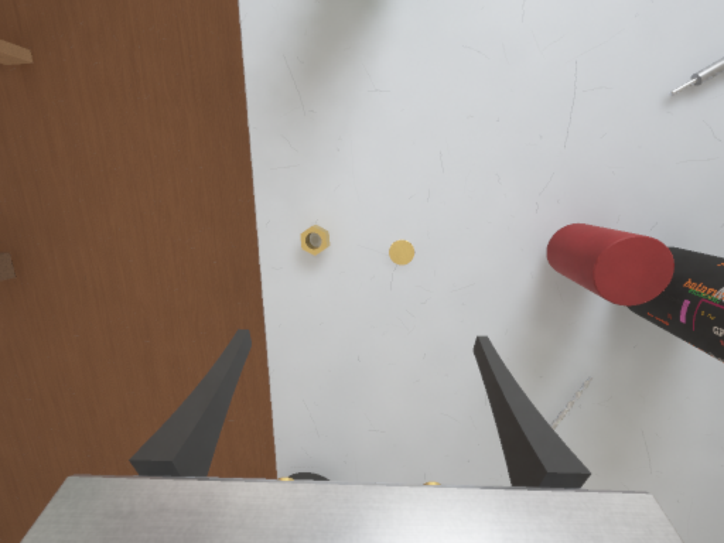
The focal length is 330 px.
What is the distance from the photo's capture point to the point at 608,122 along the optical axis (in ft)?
0.90

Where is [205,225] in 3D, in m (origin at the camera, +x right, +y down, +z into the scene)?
(-0.508, -0.149, 1.069)

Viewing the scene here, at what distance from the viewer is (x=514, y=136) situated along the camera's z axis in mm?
286

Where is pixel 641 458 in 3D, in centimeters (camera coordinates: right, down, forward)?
(28.7, 19.3, 33.9)

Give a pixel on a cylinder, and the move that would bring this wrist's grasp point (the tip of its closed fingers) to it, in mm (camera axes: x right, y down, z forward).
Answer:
[611, 262], offset (167, -34, 85)

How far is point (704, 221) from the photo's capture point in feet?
0.92

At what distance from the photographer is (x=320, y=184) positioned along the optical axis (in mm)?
321

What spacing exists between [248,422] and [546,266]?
124.2 centimetres

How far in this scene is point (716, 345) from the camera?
0.673ft

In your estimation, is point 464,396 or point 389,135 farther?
point 464,396

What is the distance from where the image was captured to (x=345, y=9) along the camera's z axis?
28.2 centimetres

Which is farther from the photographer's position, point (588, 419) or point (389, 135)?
point (588, 419)

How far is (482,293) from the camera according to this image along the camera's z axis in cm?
32.2

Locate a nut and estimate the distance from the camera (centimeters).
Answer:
[307, 242], 32.9 centimeters

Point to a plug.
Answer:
[702, 75]

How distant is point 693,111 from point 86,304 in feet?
5.31

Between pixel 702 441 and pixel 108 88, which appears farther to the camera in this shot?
pixel 108 88

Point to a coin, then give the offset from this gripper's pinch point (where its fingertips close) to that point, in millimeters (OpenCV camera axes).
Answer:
(402, 252), offset (39, -47, 186)

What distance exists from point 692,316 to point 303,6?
15.04 inches

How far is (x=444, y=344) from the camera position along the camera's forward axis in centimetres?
34.1

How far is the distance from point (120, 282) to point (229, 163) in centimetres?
60.6

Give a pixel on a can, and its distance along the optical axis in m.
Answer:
(692, 301), 0.221 m
